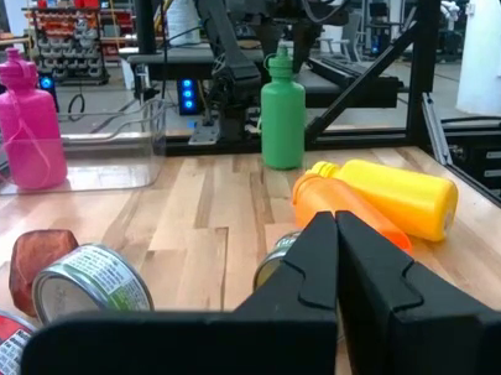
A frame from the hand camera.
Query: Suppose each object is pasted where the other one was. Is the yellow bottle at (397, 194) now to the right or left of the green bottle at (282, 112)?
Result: left
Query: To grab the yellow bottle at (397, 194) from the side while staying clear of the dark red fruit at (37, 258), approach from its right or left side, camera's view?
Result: right
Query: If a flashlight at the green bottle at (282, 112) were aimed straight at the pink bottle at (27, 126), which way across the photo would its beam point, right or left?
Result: left
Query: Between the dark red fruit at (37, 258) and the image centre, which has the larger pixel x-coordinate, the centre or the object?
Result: the centre
